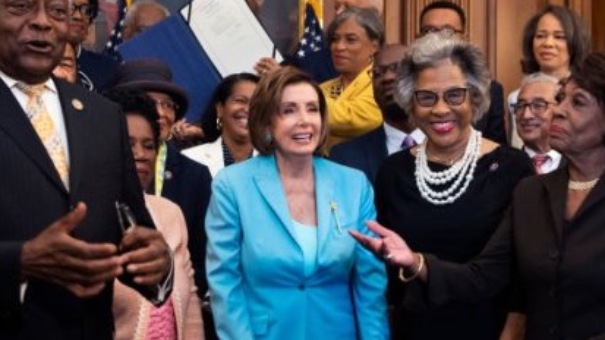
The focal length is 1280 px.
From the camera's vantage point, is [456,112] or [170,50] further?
[170,50]

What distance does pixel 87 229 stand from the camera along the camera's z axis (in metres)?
2.69

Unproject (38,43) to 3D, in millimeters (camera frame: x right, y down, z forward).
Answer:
(-556, -267, 2691)

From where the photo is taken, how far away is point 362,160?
4.77 meters

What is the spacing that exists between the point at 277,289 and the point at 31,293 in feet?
3.58

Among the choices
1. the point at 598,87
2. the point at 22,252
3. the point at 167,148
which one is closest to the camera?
the point at 22,252

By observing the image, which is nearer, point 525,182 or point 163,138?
point 525,182

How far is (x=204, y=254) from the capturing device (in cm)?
429

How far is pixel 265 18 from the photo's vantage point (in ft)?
24.0

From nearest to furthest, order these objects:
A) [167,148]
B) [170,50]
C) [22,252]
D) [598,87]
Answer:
1. [22,252]
2. [598,87]
3. [167,148]
4. [170,50]

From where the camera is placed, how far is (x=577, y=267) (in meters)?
3.29

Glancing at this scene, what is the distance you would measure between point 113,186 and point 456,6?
4.01 meters

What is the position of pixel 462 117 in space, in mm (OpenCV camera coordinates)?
(472, -153, 3823)

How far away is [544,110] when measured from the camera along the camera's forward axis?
4.84 m

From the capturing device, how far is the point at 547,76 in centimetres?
499

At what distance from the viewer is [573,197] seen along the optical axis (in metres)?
3.44

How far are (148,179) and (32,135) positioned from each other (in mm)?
1504

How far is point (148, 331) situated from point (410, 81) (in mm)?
1090

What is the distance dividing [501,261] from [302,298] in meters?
0.56

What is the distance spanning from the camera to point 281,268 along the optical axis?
357cm

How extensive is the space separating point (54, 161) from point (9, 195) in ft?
0.47

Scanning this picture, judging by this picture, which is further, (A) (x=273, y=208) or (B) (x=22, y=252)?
(A) (x=273, y=208)

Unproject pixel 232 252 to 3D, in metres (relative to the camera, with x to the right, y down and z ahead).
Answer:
(-0.20, 0.23, 3.60)
